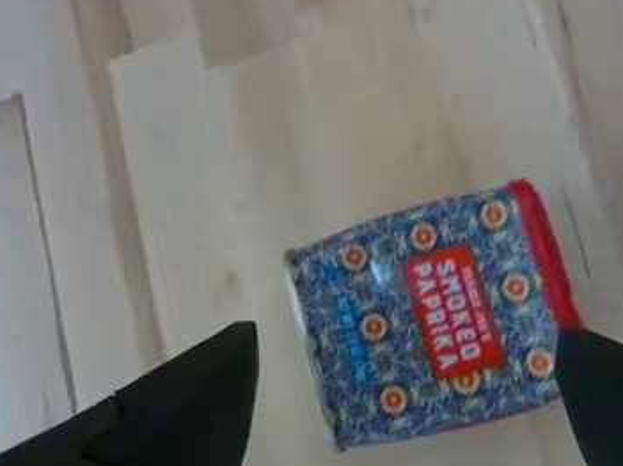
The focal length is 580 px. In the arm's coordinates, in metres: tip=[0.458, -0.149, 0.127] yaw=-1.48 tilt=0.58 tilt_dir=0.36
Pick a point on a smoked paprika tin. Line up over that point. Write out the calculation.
Smoked paprika tin: pixel (432, 293)
Going straight down, the gripper lands at: (429, 355)
Error right in the picture ≈ 0.002 m
Error up in the picture ≈ 0.019 m
Picture right, in the arm's axes = (cos(yaw), sin(yaw)) = (cos(-1.48), sin(-1.48)) = (0.091, -0.996)
Picture up, in the arm's axes = (-sin(yaw), cos(yaw)) = (0.996, 0.091)
Move = error right × picture right + error up × picture up = 0.002 × (0.091, -0.996) + 0.019 × (0.996, 0.091) = (0.019, 0.000) m
Target = tip + move = (0.458, -0.149) + (0.019, 0.000) = (0.477, -0.149) m
Length of the move = √(0.019² + 0.000²) = 0.019 m
Lined up to begin with (within 0.02 m)? 0.019 < 0.02, so yes
